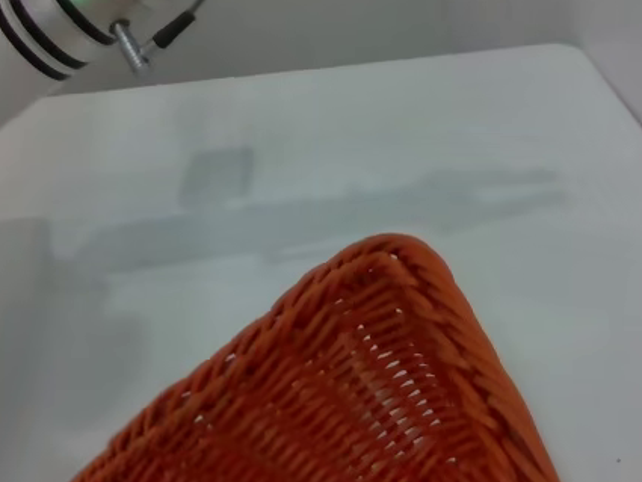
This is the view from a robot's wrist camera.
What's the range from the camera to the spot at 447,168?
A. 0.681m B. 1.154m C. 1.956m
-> A
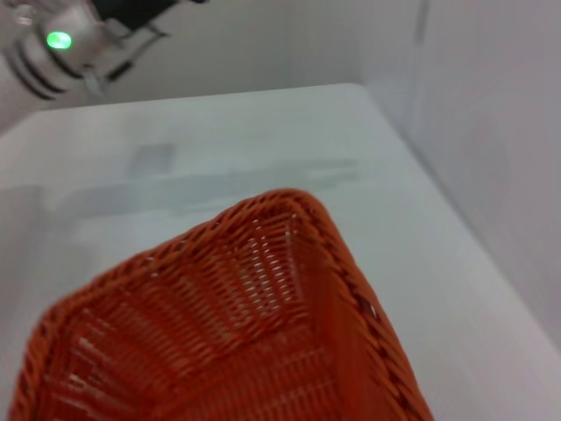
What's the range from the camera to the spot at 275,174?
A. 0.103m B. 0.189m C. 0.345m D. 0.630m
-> D
